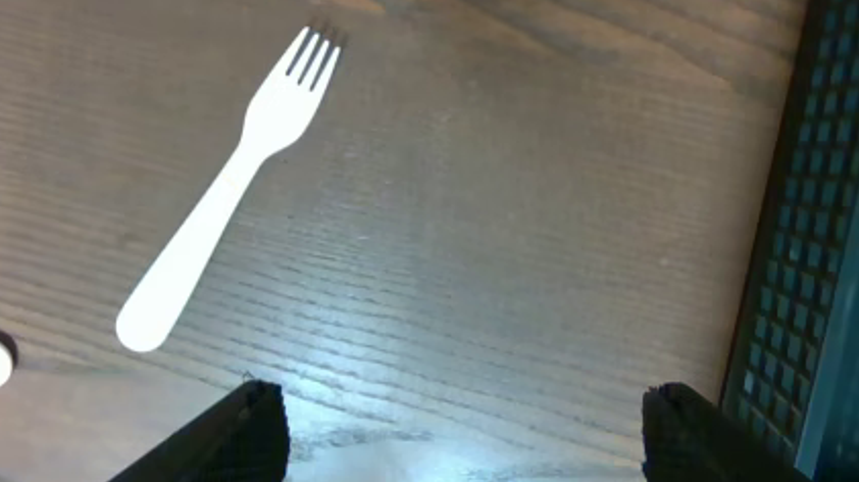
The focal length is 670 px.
How far do the fingertips need to slide left or right to match up with the white utensil handle at x=154, y=305? Tell me briefly. For the white utensil handle at x=154, y=305: 0.134 meters to the left.
How far to the left or right of where the gripper is pointing is the white fork at x=280, y=111? Tell me briefly. 0.077 meters to the left or so.
Quick check: fingertips to the white utensil handle at x=154, y=305, along the approach axis, how far? Tell me briefly. I'd say 0.169 meters.
Along the approach vector, what's the offset from the TCP to the white fork at x=280, y=111? Tell me briefly. 0.204 meters.
